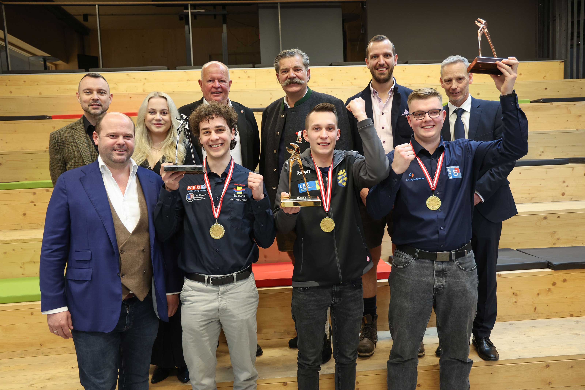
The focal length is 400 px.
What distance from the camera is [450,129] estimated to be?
2.45 meters

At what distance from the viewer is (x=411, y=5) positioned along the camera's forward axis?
8.10 meters

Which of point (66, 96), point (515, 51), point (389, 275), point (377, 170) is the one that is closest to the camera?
point (377, 170)

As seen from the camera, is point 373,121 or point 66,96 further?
point 66,96

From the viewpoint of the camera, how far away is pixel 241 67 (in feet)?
20.7

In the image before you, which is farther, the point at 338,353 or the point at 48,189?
the point at 48,189

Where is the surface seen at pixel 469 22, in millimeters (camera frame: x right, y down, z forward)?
(3544, -3461, 8047)

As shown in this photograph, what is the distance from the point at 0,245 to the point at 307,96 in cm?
248

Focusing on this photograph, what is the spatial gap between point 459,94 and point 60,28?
10.2 m

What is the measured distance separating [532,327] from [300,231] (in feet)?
6.22

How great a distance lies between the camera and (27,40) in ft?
26.6

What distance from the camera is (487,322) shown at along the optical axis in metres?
2.37

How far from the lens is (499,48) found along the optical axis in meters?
7.99

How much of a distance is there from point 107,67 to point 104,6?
3.53 metres

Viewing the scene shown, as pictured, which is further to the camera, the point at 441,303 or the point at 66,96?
the point at 66,96

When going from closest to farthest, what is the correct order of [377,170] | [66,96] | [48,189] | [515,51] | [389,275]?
[377,170] → [389,275] → [48,189] → [66,96] → [515,51]

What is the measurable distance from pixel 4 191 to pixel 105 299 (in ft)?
7.26

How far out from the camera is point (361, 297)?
2025 millimetres

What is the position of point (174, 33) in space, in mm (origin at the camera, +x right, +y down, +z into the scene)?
(-3187, -4341, 10789)

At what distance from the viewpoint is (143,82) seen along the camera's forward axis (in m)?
5.79

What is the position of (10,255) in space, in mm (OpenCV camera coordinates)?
(-2081, 449, 2957)

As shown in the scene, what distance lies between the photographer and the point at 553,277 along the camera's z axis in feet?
9.16

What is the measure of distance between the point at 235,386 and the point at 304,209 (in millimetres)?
946
